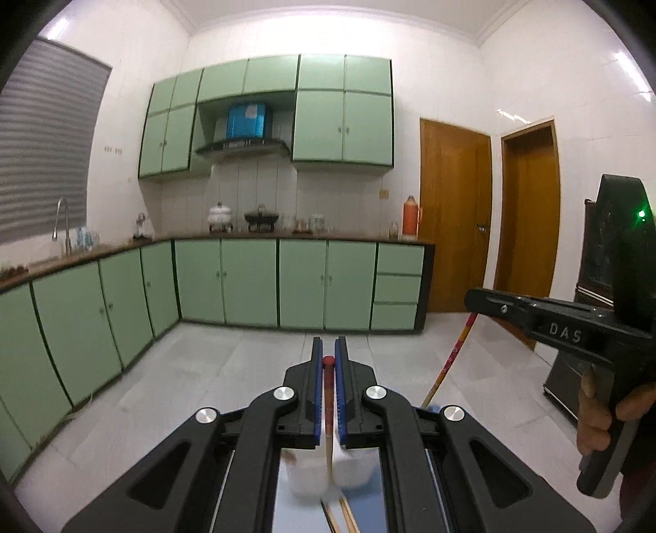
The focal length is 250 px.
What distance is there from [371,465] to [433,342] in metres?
1.799

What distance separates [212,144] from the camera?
1693mm

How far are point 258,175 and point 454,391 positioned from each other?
94.05 inches

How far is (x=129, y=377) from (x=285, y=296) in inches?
52.07

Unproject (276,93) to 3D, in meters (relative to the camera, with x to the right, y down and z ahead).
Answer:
(-0.425, -1.531, 1.630)

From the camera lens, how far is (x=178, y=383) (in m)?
1.215

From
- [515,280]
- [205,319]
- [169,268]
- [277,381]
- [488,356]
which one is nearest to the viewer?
[277,381]

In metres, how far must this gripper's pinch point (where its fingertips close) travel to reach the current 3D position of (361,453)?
0.269

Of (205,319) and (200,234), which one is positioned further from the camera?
(205,319)

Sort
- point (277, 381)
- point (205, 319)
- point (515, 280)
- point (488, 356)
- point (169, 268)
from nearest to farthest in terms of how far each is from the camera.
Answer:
point (277, 381)
point (488, 356)
point (169, 268)
point (205, 319)
point (515, 280)

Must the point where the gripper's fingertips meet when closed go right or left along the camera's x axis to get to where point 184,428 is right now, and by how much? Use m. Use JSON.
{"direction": "left", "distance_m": 0.042}

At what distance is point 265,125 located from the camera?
1899mm

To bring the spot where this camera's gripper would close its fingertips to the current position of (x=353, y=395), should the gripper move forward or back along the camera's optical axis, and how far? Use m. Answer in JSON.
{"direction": "back", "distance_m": 0.049}

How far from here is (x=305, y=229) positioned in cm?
196.3

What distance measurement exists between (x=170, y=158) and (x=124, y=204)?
0.609 meters

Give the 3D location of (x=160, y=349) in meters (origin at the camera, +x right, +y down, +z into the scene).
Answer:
(-1.267, 0.528, 1.532)

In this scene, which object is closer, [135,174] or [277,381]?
[277,381]

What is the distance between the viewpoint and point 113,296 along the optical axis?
3.615 ft

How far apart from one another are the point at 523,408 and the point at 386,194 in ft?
6.903

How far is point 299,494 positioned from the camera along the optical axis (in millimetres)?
303

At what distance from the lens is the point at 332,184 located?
223.5 cm

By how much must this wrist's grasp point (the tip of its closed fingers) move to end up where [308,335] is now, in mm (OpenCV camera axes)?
(-161, 421, 1857)

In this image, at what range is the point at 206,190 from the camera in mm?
2226

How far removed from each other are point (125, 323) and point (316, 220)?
1.566 meters

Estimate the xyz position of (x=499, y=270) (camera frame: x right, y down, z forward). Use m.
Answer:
(1.867, -0.093, 2.299)

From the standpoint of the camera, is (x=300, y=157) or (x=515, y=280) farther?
(x=515, y=280)

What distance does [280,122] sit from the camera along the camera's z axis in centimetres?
207.6
